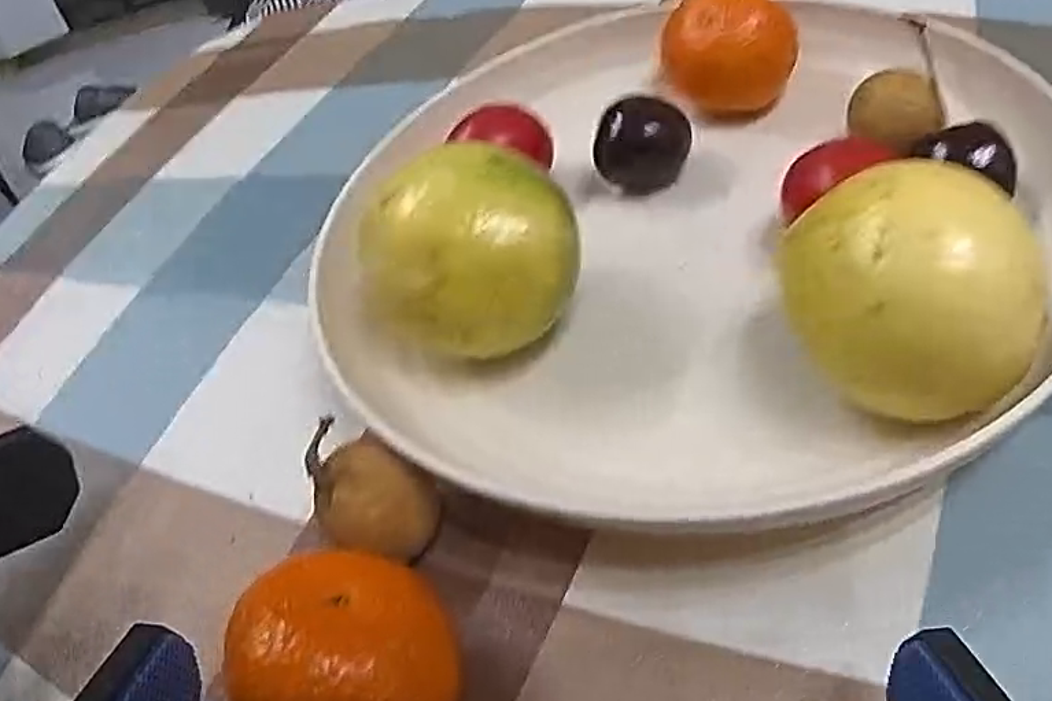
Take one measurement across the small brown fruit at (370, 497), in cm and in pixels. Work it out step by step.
Physical size: about 3.0 cm
Edge pixels: (306, 467), (438, 530)
Apparent size = sqrt((438 - 306)^2 + (530 - 467)^2) = 146 px
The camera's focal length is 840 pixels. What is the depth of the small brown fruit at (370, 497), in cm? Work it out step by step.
Depth = focal length * physical size / apparent size = 840 * 3.0 / 146 = 17.3 cm
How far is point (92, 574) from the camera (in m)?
0.194
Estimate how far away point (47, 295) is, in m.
0.302
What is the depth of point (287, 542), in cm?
18.6
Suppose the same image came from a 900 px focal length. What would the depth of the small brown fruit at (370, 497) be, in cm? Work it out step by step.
Depth = focal length * physical size / apparent size = 900 * 3.0 / 146 = 18.5 cm
